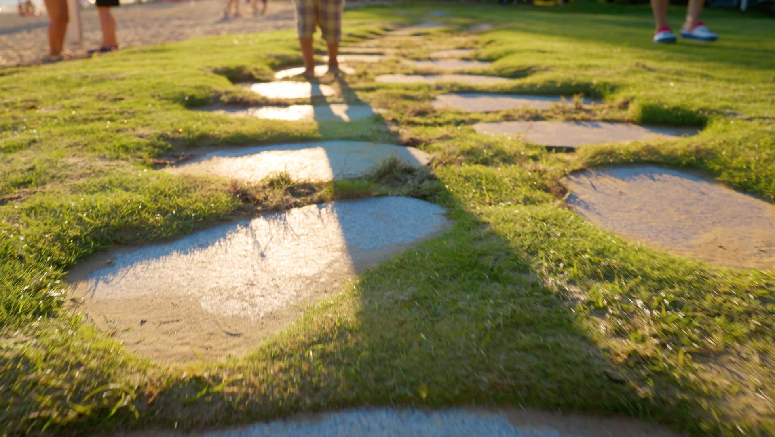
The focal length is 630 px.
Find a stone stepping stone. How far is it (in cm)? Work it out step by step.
Position in the image: (246, 275)
Edges: (91, 318), (444, 213)
Size in pixels = sqrt((444 - 91)^2 + (318 - 213)^2) = 368 px
Actual size: about 80.0 cm
Depth = focal length * actual size / size in pixels = 630 * 80.0 / 368 = 137.0 cm
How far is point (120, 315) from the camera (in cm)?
124.1
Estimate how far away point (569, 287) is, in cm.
128.7
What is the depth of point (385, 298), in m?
1.264
